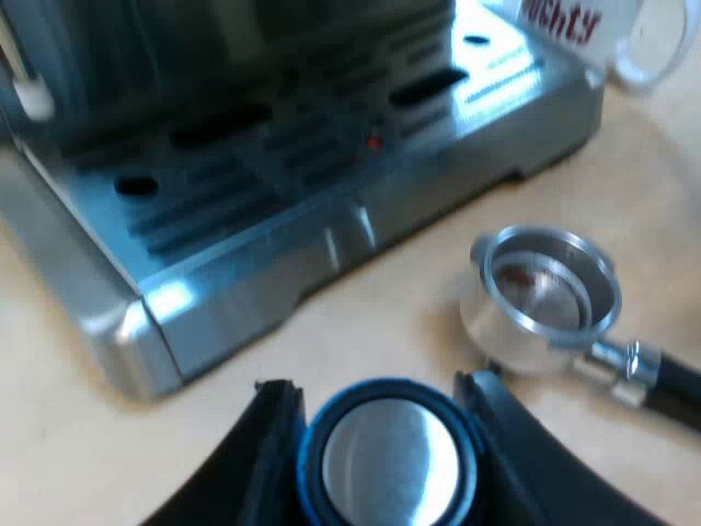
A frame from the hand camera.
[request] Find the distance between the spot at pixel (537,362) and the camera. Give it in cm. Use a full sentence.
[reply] The picture puts the spot at pixel (537,362) at a depth of 26.7 centimetres.
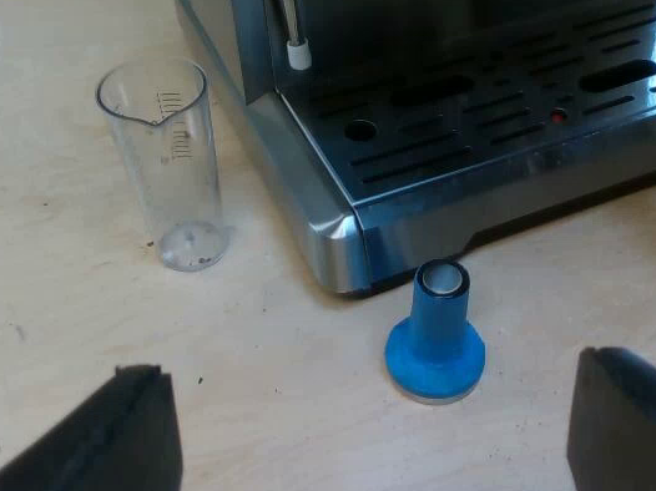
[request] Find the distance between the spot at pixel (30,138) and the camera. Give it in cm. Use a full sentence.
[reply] The picture puts the spot at pixel (30,138) at a depth of 52.5 centimetres.
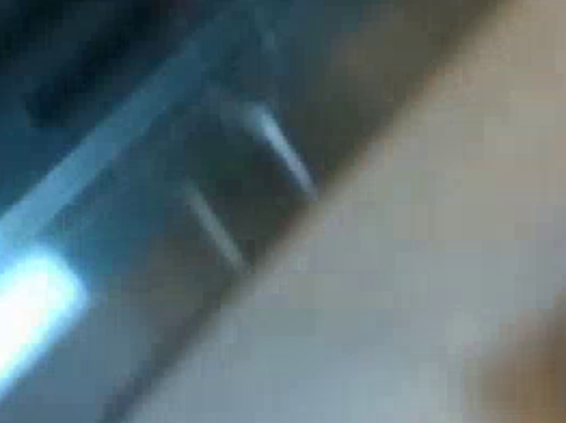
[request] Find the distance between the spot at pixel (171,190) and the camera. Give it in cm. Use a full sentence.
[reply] The picture puts the spot at pixel (171,190) at a depth of 20.6 centimetres.
